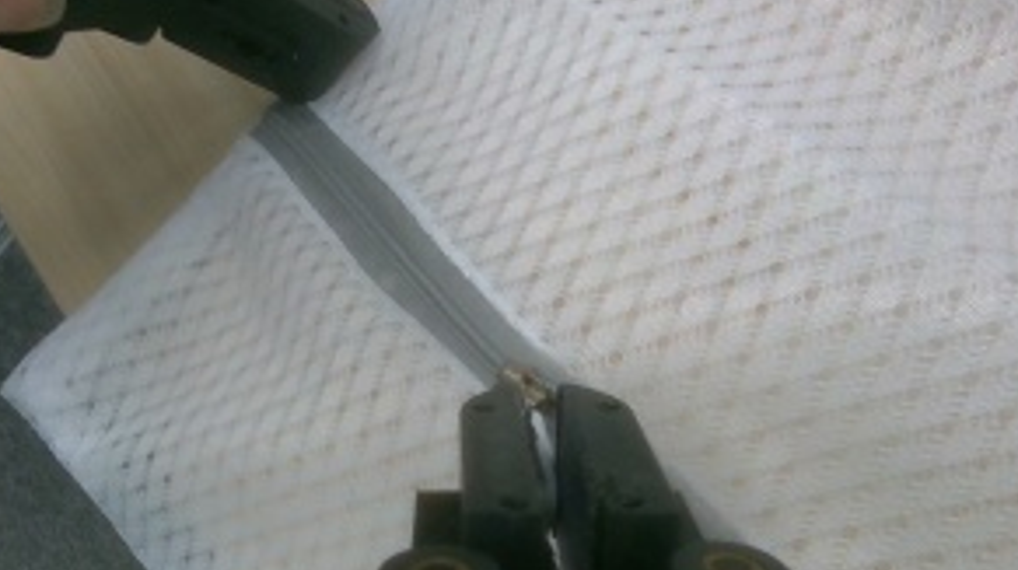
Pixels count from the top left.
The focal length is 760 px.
Side to side, the width of the zipper located at (372, 222) is about 1.6 centimetres.
